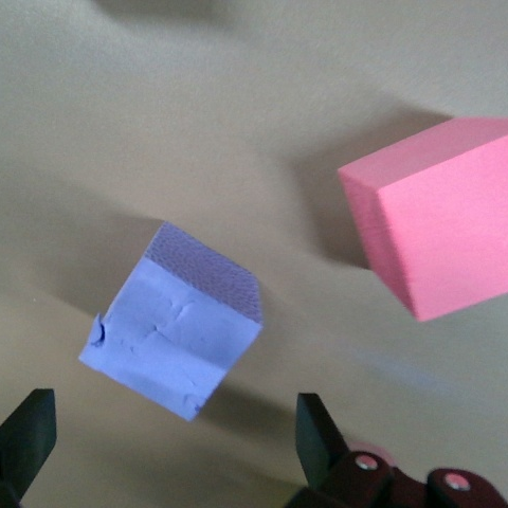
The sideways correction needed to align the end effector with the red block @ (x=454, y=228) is 10.6 centimeters right.
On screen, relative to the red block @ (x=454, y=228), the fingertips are lower.
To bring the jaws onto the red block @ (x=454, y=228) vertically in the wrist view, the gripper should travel 7.4 centimeters up.
